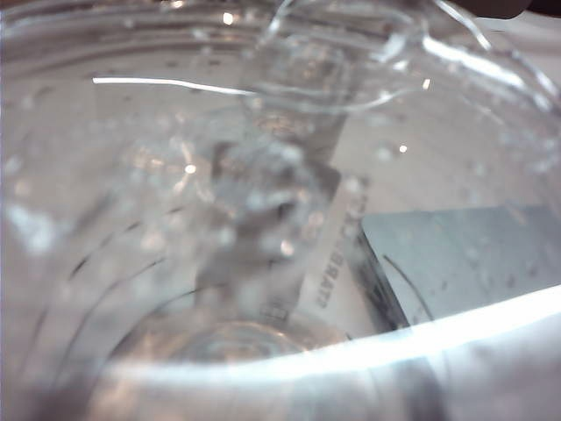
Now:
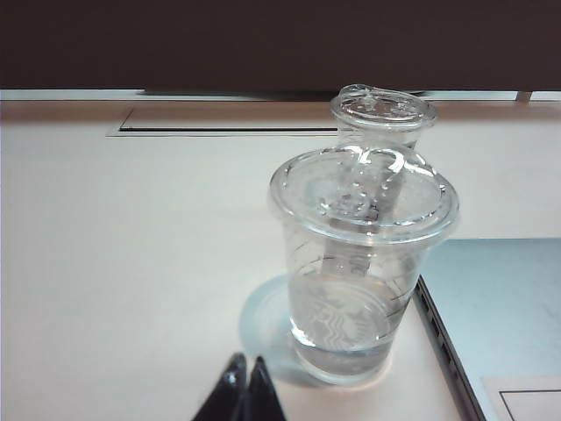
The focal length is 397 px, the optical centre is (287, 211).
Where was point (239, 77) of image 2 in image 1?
out of view
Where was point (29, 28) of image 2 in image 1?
out of view
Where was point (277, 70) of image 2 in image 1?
out of view
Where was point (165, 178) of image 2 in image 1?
out of view
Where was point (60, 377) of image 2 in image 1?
out of view
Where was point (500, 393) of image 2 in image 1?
out of view
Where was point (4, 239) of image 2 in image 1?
out of view
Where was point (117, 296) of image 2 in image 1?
out of view
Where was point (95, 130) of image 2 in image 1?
out of view
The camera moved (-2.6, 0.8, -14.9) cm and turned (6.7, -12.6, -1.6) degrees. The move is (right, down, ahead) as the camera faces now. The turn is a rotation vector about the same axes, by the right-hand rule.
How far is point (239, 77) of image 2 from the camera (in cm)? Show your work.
In image 1: out of view, so can't triangulate
Depth ~ 67.9 cm
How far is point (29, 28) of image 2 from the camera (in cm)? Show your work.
In image 1: out of view, so can't triangulate
Depth ~ 60.6 cm
